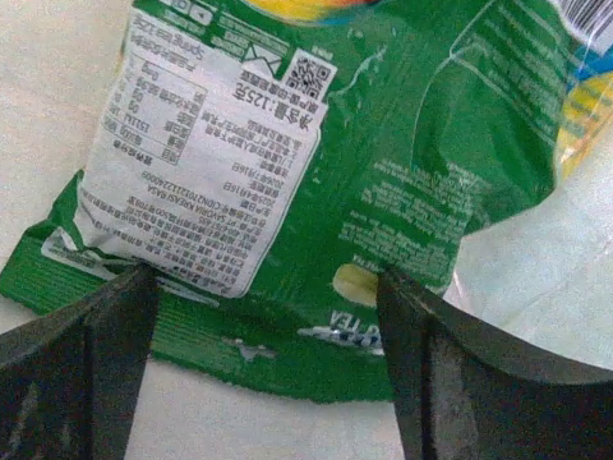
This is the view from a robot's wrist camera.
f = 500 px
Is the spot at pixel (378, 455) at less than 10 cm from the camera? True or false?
False
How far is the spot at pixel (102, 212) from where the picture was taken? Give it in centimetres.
About 12.7 cm
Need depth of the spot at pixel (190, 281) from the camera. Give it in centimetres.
About 13.5 cm
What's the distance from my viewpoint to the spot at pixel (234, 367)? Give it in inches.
About 5.8 in
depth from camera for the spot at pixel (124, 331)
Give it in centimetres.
About 11.5 cm
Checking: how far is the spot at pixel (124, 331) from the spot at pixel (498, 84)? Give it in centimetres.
About 11.6 cm
